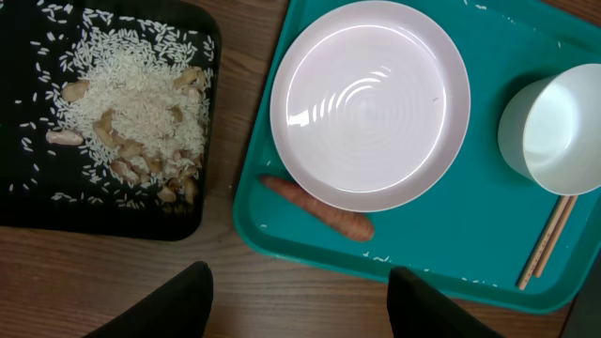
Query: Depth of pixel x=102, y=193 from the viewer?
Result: 277mm
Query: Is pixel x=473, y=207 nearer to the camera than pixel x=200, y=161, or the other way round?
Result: Pixel x=200, y=161
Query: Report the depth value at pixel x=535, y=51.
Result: 304mm
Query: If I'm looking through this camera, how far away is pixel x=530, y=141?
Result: 311mm
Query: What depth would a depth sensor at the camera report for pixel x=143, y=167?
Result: 271mm
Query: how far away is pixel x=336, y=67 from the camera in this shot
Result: 277mm
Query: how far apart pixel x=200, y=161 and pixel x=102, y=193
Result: 95mm
